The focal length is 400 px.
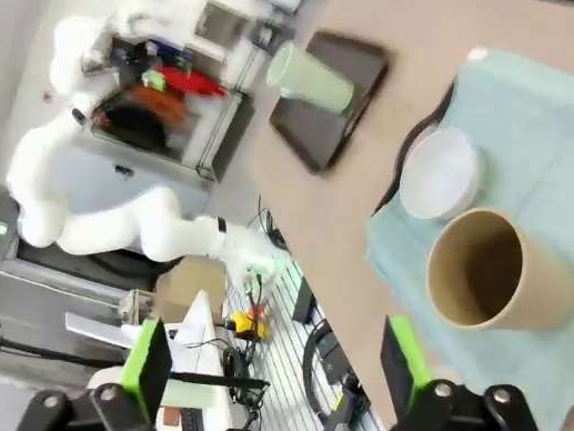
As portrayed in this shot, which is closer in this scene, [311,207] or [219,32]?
[311,207]

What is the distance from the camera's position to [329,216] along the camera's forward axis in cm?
74.1

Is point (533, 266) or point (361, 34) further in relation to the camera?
point (361, 34)

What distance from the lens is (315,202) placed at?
79.6 cm

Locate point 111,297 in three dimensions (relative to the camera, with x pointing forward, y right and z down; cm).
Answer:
(368.3, -173.2, 81.0)

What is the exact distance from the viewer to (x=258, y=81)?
439.3 cm

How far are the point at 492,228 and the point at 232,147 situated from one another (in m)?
4.25

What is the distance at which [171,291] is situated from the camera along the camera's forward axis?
2904mm

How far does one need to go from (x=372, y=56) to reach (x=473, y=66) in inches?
12.09

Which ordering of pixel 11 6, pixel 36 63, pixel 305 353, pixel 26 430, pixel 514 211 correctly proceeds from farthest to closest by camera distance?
pixel 36 63 > pixel 11 6 > pixel 305 353 > pixel 514 211 > pixel 26 430

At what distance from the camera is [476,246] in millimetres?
308

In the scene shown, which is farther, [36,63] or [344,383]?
[36,63]

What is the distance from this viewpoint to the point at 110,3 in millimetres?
3551

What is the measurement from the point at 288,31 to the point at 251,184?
5.652ft

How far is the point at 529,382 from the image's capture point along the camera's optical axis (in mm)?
327

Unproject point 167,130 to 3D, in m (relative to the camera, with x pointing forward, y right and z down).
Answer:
(4.429, -1.371, -0.981)

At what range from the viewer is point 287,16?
409.0 cm

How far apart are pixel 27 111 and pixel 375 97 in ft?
14.44

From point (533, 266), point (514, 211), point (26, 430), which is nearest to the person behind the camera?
point (26, 430)

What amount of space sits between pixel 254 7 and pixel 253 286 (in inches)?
153.55

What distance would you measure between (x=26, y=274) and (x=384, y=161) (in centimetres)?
366.5

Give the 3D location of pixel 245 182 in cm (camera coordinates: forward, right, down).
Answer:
(368.9, -37.6, -30.2)

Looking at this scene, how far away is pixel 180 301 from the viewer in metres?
2.88
